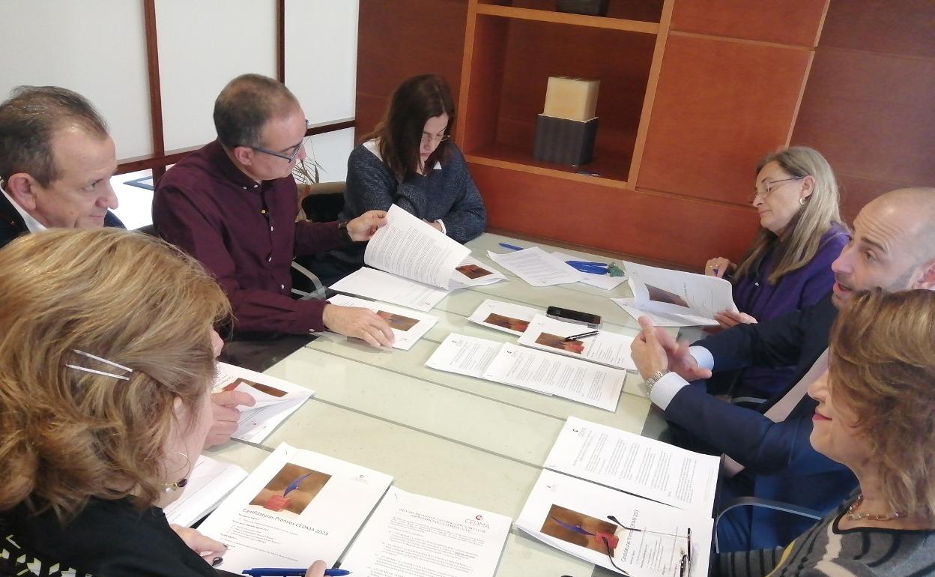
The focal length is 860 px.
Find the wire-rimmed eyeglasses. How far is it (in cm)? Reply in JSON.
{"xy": [287, 151], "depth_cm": 182.8}
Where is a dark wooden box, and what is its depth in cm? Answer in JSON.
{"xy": [564, 140], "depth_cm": 248.4}
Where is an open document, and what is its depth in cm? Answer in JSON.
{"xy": [530, 370], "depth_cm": 158.4}
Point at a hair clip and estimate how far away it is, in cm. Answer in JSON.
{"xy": [100, 361], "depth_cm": 85.9}
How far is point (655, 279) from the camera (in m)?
1.960
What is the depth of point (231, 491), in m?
1.206
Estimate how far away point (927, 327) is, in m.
1.008
